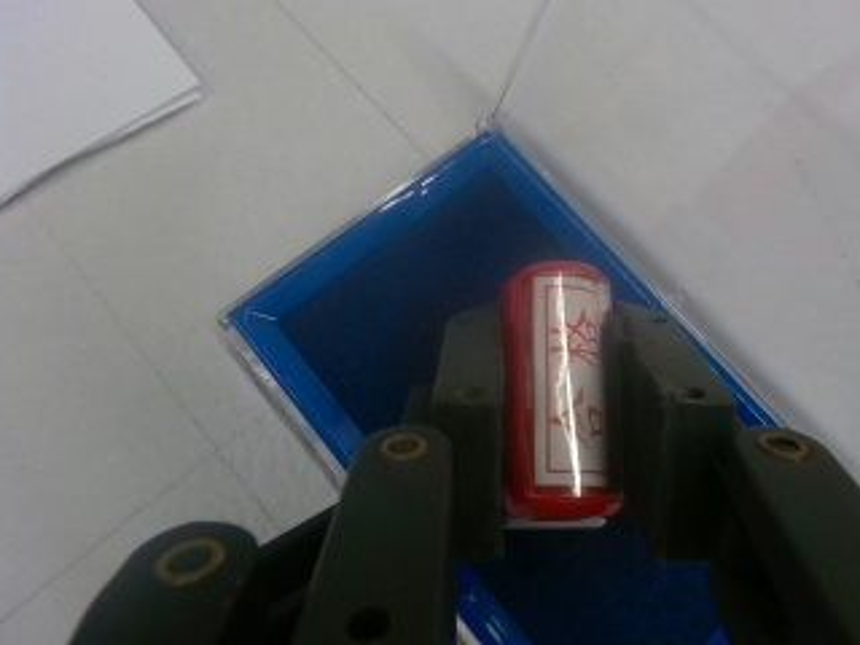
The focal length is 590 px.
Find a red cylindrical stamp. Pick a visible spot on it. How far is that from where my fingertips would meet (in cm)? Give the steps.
Where the fingertips would meet: pixel (550, 355), depth ≈ 11.2 cm
Red cylindrical stamp: pixel (557, 294), depth ≈ 9.8 cm
Forward = object depth - fingertip depth = 9.8 - 11.2 = -1.4 cm
Right of the fingertips ≈ 0.0 cm
Down from the fingertips ≈ -1.1 cm
Straight-line distance = √(forward² + right² + down²) = √((-1.4)² + 0.0² + (-1.1)²) = 1.8 cm
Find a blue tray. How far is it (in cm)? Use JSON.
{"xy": [337, 326], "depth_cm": 13.7}
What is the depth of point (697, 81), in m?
0.183
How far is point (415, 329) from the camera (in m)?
0.139
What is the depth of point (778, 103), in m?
0.183
